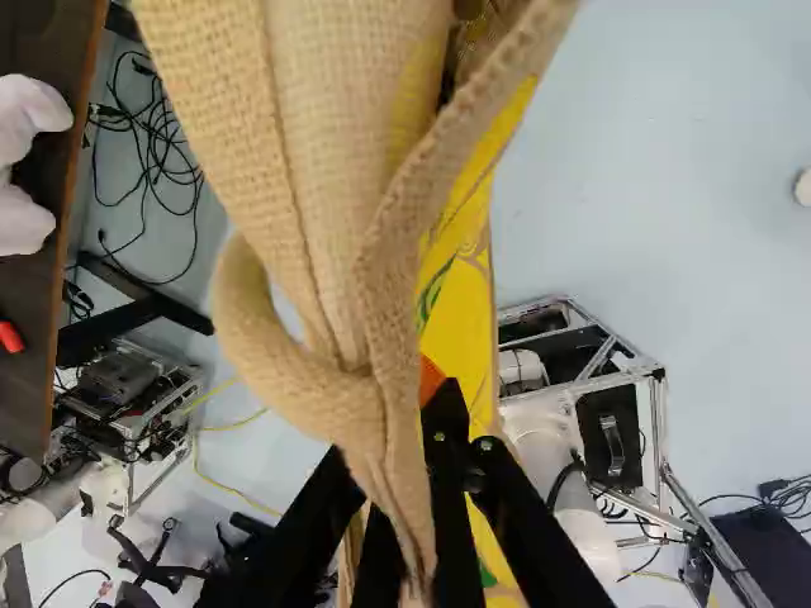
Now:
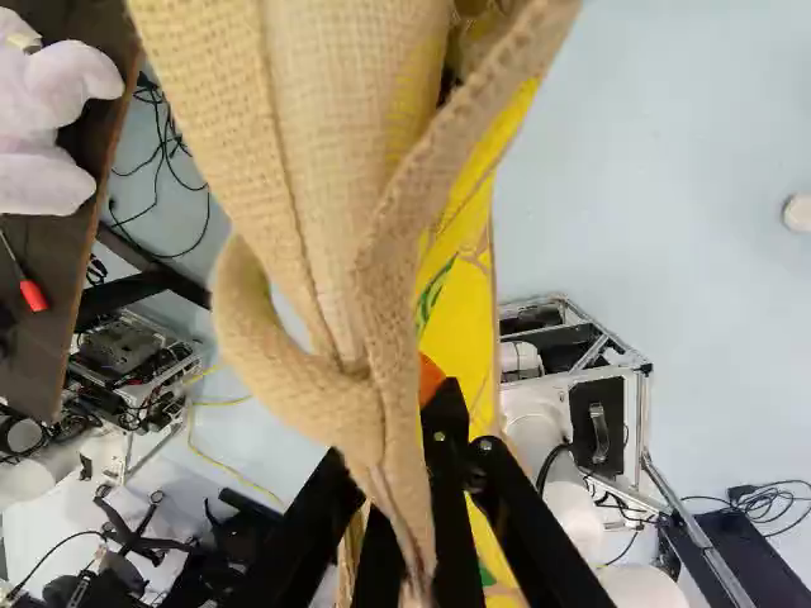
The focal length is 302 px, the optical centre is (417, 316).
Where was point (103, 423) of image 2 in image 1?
[101, 457]
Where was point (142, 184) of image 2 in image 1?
[129, 212]
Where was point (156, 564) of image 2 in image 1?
[173, 591]
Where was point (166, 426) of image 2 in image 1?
[169, 454]
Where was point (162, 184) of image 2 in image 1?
[149, 211]
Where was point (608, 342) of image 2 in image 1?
[616, 346]
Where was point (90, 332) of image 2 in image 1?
[88, 364]
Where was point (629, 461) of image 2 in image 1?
[647, 473]
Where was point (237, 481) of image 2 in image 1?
[248, 506]
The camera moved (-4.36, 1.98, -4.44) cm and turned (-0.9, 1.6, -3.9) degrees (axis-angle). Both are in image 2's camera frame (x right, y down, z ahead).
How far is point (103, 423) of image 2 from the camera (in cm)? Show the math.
In image 1: (101, 457)
Lens distortion: too large to triangulate
Estimated depth ≈ 98.6 cm
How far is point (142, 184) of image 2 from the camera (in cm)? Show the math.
In image 1: (129, 212)
Lens distortion: small
Without the rotation = (129, 212) rotated by (0.9, -1.6, 3.9) degrees = (119, 183)
Disparity in x = 119 − 142 = -23 px
Pixels from centre = 119 − 417 = -298 px
Depth = (focal length × move right − pixels from centre × move ahead) ÷ disparity = (302 × (-4.36) − (-298) × (-4.44)) ÷ (-23) = (-1316.72 − 1323.12) ÷ (-23) = -2639.84 ÷ (-23) = 114.8 cm
